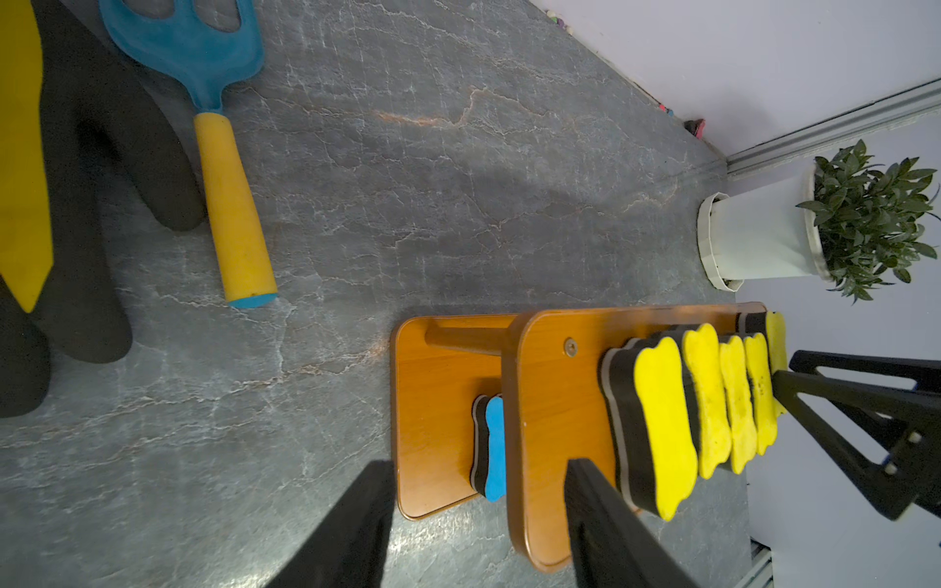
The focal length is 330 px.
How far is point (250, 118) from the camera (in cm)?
20.7
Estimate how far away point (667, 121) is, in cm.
52.7
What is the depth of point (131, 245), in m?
0.172
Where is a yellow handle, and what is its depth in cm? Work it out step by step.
Location: (246, 272)
Edges: (212, 113), (254, 305)
Span in pixels = √((254 − 212)² + (305 − 113)²) = 197 px
Physical span ≈ 10.2 cm
Depth = focal length × physical span / span in pixels = 330 × 10.2 / 197 = 17.1 cm
